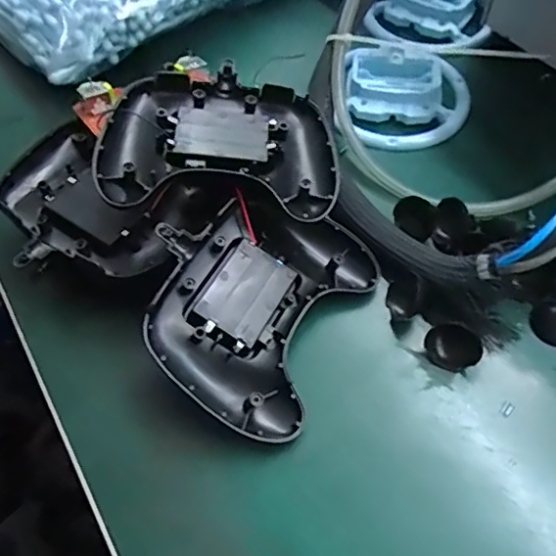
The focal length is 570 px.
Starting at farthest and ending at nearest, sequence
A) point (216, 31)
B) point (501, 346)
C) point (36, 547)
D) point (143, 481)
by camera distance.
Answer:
point (36, 547) > point (216, 31) > point (501, 346) > point (143, 481)

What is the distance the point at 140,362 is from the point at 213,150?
11.8cm

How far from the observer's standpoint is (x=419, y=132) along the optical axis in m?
0.377

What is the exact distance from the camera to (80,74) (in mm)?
384

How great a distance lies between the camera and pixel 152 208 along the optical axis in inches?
12.20

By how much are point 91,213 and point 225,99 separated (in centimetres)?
10.0

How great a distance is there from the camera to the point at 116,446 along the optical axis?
27.2 centimetres

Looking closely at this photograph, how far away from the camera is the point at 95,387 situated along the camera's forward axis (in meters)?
0.285

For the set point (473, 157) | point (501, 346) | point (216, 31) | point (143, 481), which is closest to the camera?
point (143, 481)

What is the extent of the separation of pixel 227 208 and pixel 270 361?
0.271 feet

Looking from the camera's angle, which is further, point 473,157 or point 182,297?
point 473,157

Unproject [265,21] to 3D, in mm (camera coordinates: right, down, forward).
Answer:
(-10, -213, 470)

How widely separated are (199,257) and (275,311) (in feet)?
0.158

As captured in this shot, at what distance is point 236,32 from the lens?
1.509 ft

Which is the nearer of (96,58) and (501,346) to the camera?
(501,346)

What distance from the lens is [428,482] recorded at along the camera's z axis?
253 mm

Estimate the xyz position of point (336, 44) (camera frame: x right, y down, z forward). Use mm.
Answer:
(38, -151, 367)

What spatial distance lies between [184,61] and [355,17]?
0.378 feet

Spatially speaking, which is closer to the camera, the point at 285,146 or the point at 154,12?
the point at 285,146

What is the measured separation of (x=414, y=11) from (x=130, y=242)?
0.971ft

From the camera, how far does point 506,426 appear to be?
0.886 feet

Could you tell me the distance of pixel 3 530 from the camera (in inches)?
26.22

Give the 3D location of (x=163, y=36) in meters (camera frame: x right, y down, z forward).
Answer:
(-0.084, -0.177, 0.416)
